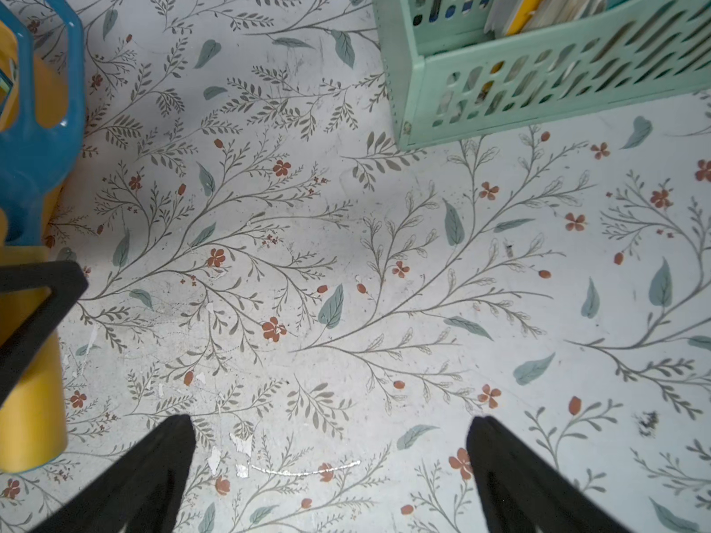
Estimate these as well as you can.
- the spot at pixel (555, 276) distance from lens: 235 mm.
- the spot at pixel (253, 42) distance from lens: 278 mm.
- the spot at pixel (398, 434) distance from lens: 229 mm.
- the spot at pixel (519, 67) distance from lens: 184 mm.
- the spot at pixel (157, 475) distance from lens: 74 mm.
